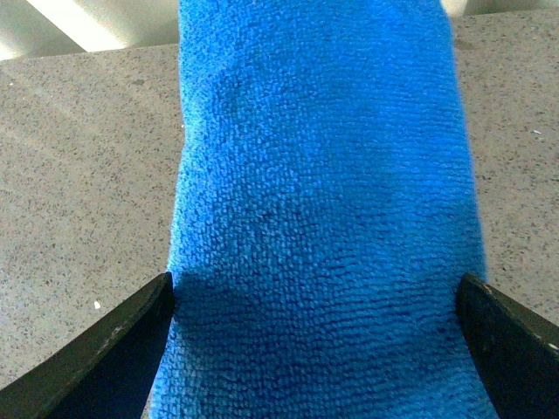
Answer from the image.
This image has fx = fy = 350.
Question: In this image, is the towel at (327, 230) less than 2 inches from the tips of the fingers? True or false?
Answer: true

